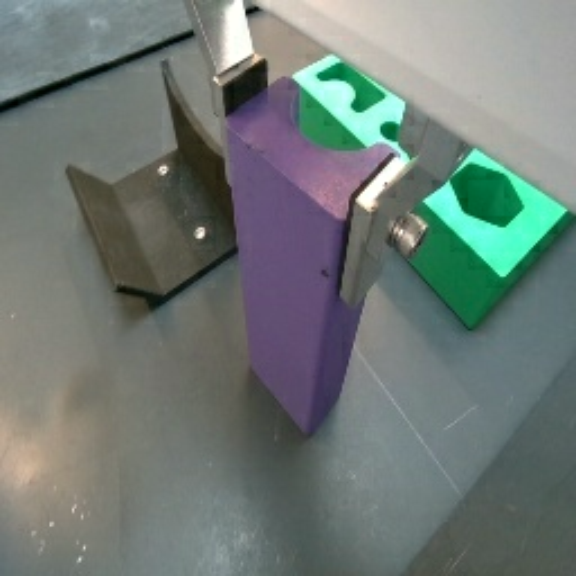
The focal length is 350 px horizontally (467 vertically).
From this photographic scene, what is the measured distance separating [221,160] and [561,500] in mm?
256

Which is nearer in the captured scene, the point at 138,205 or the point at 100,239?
the point at 100,239

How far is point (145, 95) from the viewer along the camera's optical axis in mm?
410

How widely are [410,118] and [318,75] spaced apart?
0.271 meters

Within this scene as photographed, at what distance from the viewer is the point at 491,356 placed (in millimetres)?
256

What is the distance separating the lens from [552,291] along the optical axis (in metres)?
0.283

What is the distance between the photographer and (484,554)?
0.175 metres

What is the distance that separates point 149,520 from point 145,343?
9.4 cm

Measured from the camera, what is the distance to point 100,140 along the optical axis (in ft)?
1.219

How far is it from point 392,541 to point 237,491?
94mm

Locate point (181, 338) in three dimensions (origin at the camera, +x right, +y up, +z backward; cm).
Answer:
(-7.5, -2.9, -26.4)

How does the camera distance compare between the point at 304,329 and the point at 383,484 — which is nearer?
the point at 304,329

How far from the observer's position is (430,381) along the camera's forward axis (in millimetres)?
248

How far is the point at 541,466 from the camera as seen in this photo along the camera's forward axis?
19.6 centimetres

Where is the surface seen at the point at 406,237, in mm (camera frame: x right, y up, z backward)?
(39, 12, -109)

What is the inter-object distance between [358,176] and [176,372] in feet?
0.598

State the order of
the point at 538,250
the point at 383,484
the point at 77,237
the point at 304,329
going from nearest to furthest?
the point at 304,329
the point at 383,484
the point at 538,250
the point at 77,237

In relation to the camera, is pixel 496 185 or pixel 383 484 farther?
pixel 496 185

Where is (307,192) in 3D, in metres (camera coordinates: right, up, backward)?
(0.009, 0.024, -0.116)

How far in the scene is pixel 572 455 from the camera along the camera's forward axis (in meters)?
0.193

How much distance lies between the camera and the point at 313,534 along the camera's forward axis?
204mm

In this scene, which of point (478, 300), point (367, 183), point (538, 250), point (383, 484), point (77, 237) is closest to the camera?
point (367, 183)

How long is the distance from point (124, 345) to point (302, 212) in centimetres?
19.4
